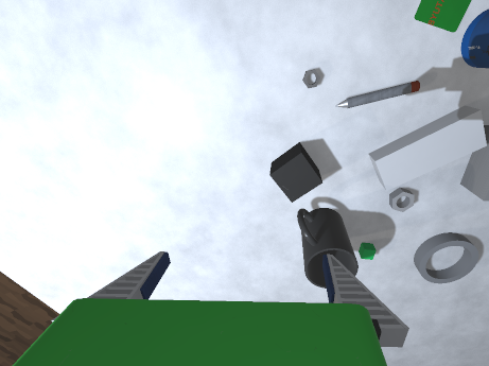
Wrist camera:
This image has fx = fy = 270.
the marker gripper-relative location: 140 mm right, 57 mm up and 270 mm forward
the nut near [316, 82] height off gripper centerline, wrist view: 71 mm up
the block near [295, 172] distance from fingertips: 238 mm
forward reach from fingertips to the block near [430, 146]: 250 mm
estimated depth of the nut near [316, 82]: 336 mm
